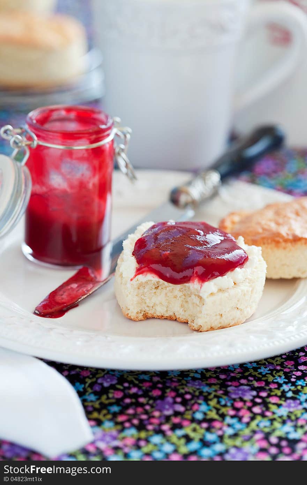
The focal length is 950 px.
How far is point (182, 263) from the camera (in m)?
0.397
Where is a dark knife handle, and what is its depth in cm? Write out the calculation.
Position in the image: (228, 165)
Edge pixels: (174, 203), (279, 128)
Apparent size = √((279 − 174)² + (203 − 128)²) = 129 px
Real size ≈ 7.4 cm
Distance = focal length × real size ÷ apparent size = 950 × 7.4 ÷ 129 = 54.5 cm
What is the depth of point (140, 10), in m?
0.545
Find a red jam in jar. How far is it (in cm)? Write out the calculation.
Position in the image: (69, 187)
Edge pixels: (68, 266), (72, 107)
Apparent size = √((72 − 68)² + (266 − 107)²) = 159 px
Real size ≈ 7.4 cm
Distance = focal length × real size ÷ apparent size = 950 × 7.4 ÷ 159 = 44.2 cm
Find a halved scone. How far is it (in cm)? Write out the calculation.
Position in the image: (193, 293)
Edge pixels: (115, 286), (260, 295)
Apparent size = √((260 − 115)² + (295 − 286)²) = 145 px
Real size ≈ 6.2 cm
Distance = focal length × real size ÷ apparent size = 950 × 6.2 ÷ 145 = 40.6 cm
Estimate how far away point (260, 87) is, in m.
0.605
